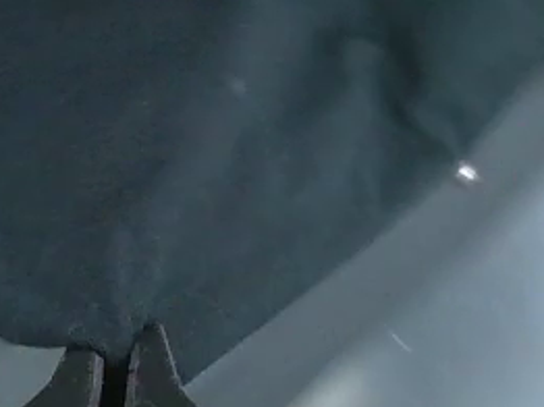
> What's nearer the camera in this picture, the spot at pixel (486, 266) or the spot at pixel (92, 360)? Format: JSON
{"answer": "spot at pixel (92, 360)"}
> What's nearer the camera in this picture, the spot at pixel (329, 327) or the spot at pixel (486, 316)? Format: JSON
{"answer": "spot at pixel (329, 327)"}
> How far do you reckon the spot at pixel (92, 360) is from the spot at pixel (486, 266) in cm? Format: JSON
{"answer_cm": 34.8}
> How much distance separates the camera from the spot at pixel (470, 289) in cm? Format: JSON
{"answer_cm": 43.5}
